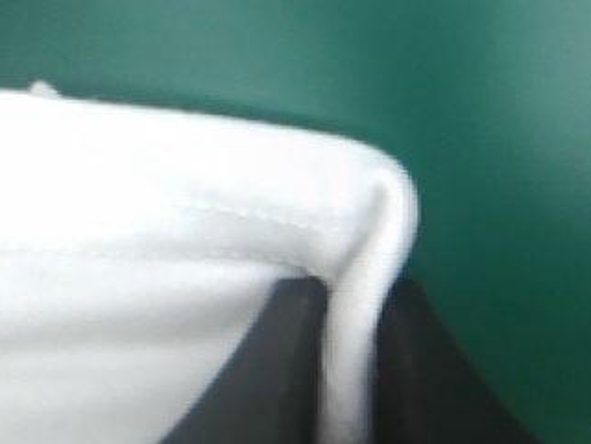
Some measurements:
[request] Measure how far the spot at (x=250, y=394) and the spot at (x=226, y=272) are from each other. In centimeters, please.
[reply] Approximately 2.8cm.
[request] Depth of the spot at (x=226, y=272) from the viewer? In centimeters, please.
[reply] Approximately 11.7cm.
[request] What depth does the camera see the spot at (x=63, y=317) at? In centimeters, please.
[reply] Approximately 12.0cm.
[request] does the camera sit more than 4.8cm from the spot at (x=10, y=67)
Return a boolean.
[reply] True
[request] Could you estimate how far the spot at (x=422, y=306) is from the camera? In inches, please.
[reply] Approximately 4.4in.
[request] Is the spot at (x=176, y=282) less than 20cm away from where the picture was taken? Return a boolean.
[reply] True
